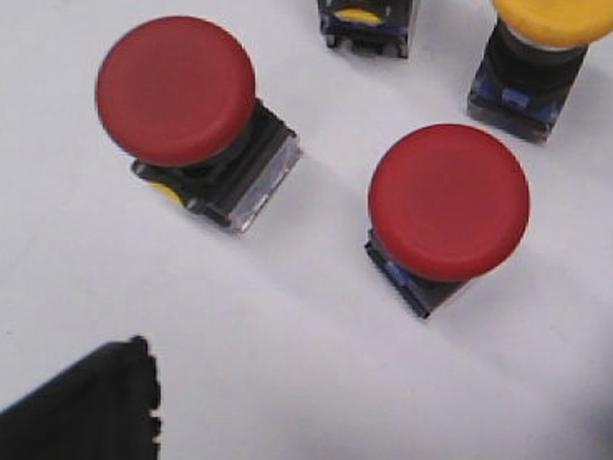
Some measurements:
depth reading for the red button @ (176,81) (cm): 19.6
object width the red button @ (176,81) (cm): 3.8
